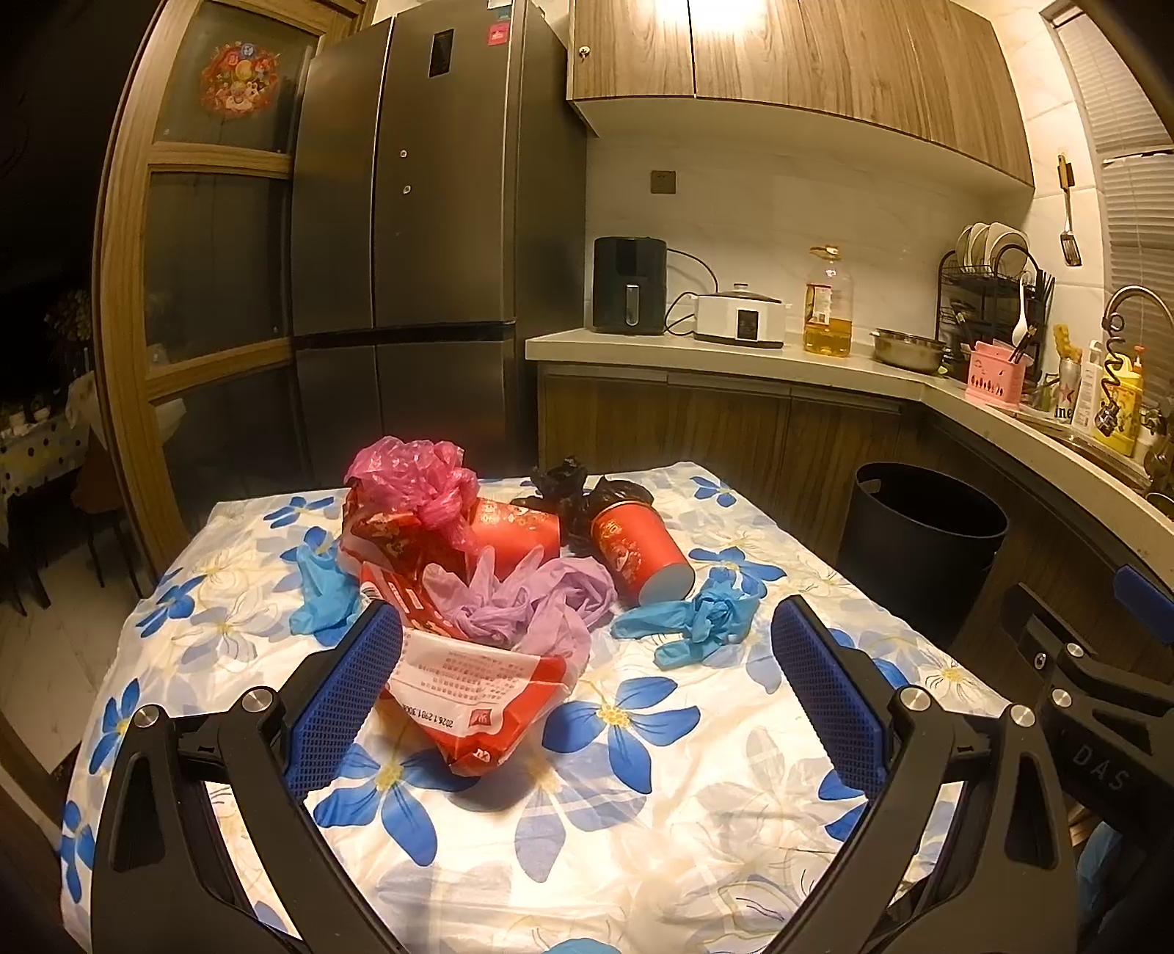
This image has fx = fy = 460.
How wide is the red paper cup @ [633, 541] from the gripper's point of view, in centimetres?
The true width of the red paper cup @ [633, 541] is 5.6 centimetres.
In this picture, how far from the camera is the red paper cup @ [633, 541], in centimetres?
Along the camera's viewing axis, the red paper cup @ [633, 541] is 36.8 centimetres out.
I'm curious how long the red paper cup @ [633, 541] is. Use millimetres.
The true length of the red paper cup @ [633, 541], not its pixel size, is 98 millimetres.
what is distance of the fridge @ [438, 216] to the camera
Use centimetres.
The distance from the camera to the fridge @ [438, 216] is 86.3 centimetres.
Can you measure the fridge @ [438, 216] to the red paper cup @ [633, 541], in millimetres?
Measured point to point, the fridge @ [438, 216] and the red paper cup @ [633, 541] are 893 millimetres apart.
